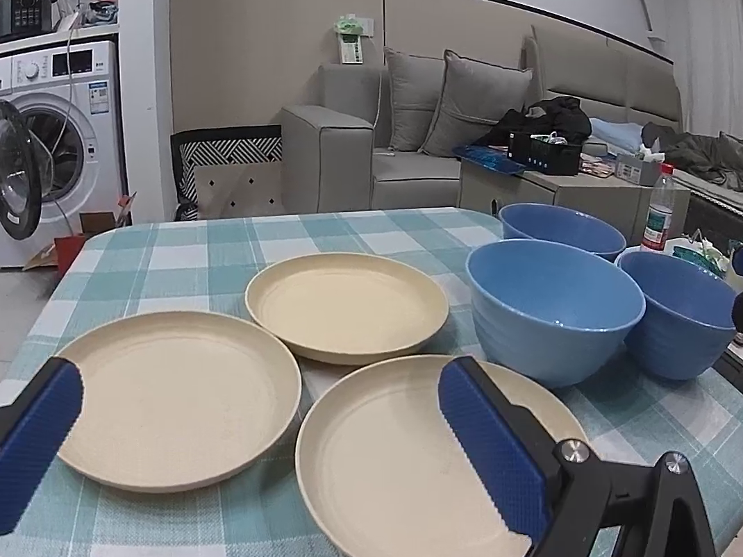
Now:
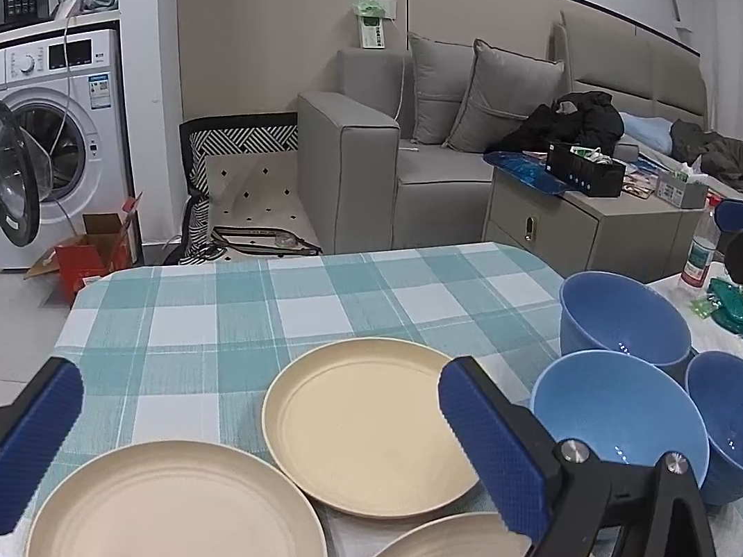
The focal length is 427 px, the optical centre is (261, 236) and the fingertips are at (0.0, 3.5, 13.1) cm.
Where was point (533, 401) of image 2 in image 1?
[474, 280]
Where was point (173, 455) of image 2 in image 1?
[170, 324]
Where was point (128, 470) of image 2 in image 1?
[130, 337]
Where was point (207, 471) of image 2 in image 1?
[198, 336]
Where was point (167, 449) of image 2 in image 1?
[164, 319]
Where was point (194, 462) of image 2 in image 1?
[185, 329]
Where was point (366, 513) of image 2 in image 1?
[335, 354]
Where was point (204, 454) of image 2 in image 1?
[193, 322]
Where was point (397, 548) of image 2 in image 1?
[363, 375]
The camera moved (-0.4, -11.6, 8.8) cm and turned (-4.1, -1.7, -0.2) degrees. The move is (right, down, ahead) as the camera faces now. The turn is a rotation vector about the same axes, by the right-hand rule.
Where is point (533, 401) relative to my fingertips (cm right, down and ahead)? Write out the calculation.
In image 1: (474, 280)
Lens distortion: too large to triangulate
Depth: about 23.5 cm
Right of the camera: about 18.8 cm
Down from the camera: about 11.4 cm
From the fingertips = (right, down, depth) - fingertips = (18.8, 11.4, 23.5) - (0.0, 3.5, 13.1) = (18.8, 7.9, 10.4) cm
Between the fingers? no
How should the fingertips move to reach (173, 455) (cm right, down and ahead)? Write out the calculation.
In image 1: (170, 324)
Lens distortion: too large to triangulate
Depth: about 29.2 cm
Right of the camera: about -6.7 cm
Down from the camera: about 16.8 cm
From the fingertips = (right, down, depth) - fingertips = (-6.7, 16.8, 29.2) - (0.0, 3.5, 13.1) = (-6.7, 13.3, 16.1) cm
Between the fingers? no
